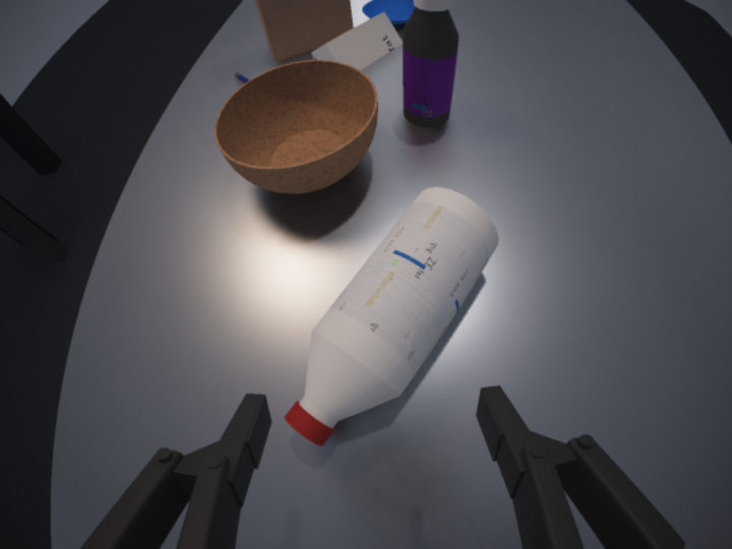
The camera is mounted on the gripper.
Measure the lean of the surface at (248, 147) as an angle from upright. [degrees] 34°
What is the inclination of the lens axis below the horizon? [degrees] 66°
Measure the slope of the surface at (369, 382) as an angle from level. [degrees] 45°
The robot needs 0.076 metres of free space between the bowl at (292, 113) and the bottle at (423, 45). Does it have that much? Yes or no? no
